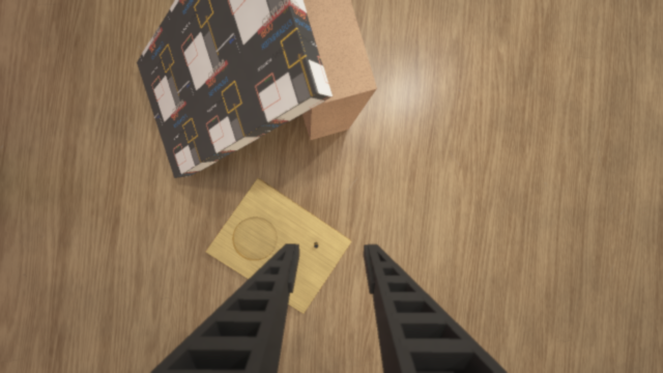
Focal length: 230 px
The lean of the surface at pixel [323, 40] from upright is 90°.
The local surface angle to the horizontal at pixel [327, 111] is 90°.
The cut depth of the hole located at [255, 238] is 0.5 centimetres.
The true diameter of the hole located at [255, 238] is 4.7 centimetres.
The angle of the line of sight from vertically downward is 6°.
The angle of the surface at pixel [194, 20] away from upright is 50°.
